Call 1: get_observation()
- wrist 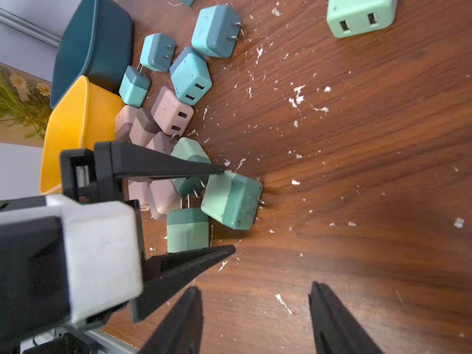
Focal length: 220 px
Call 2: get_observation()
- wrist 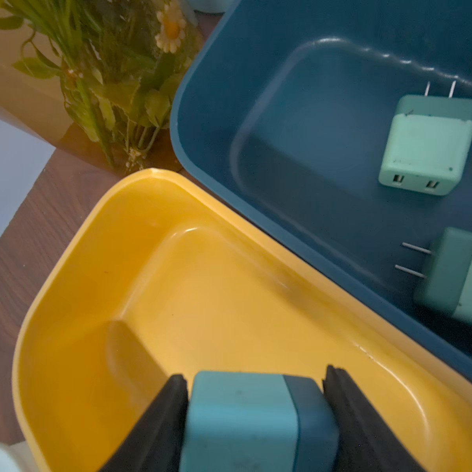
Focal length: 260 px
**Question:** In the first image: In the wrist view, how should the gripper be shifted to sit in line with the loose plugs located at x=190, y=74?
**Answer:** Left by 0.069 m; up by 0.070 m.

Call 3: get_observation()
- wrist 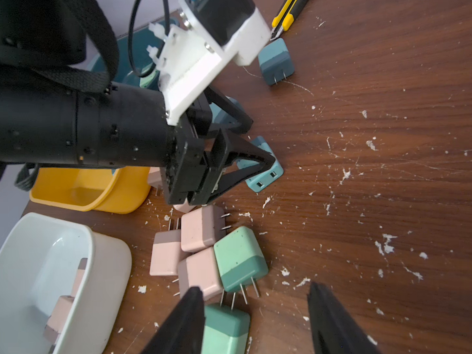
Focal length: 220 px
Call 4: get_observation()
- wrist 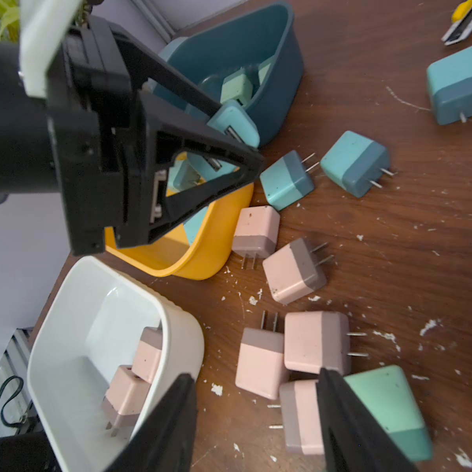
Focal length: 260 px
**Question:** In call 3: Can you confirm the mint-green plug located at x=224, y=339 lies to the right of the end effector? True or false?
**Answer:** False.

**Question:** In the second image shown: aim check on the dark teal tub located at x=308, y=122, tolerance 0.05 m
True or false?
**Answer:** False.

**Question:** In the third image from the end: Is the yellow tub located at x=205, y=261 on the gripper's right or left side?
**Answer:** Left.

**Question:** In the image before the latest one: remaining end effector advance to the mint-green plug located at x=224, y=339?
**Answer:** 0.048 m.

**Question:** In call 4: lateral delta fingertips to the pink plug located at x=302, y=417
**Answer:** Right by 0.037 m.

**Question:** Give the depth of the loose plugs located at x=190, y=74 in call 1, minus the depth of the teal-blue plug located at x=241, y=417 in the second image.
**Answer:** 0.184 m.

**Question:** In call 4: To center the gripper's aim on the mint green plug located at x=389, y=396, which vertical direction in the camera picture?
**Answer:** Down.

